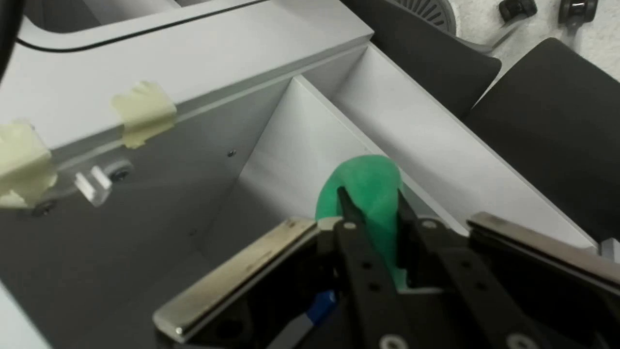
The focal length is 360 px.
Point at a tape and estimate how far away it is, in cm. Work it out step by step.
Position in the image: (145, 107)
Endpoints: (131, 90), (155, 135)
Apparent span = √((155 - 131)² + (135 - 90)²) = 51 px
True span ≈ 2.2 cm
Depth = focal length · true span / apparent span = 360 · 2.2 / 51 = 15.5 cm
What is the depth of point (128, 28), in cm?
17.9
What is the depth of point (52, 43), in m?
0.15
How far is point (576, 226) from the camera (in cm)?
28.6
